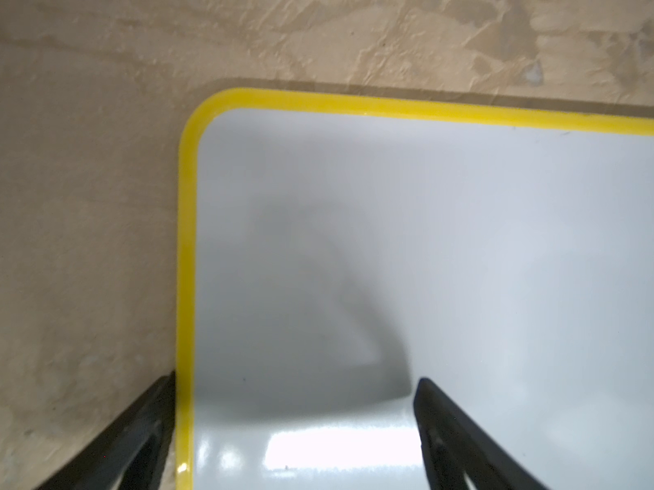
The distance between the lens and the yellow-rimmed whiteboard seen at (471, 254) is 9.7 centimeters.
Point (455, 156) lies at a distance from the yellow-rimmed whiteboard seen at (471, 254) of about 3.1 centimeters.
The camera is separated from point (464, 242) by 9.7 centimeters.
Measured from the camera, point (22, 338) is 7.3 centimeters away.
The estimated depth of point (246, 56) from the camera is 8.1 centimeters.
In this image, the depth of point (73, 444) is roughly 7.8 centimeters.
